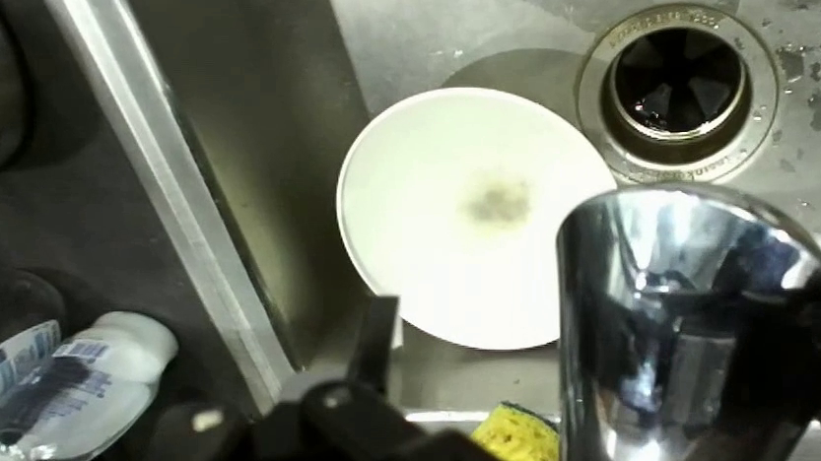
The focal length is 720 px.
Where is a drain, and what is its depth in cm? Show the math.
Pixel: (677, 80)
Edges: (579, 94), (776, 94)
Span in pixels = 776 − 579 = 197 px
Actual span ≈ 11.4 cm
Depth = focal length × actual span / span in pixels = 720 × 11.4 / 197 = 41.7 cm
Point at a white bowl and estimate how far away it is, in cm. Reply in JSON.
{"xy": [471, 168], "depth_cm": 44.7}
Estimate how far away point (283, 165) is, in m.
0.445
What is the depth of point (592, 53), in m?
0.433
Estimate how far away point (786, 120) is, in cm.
42.4
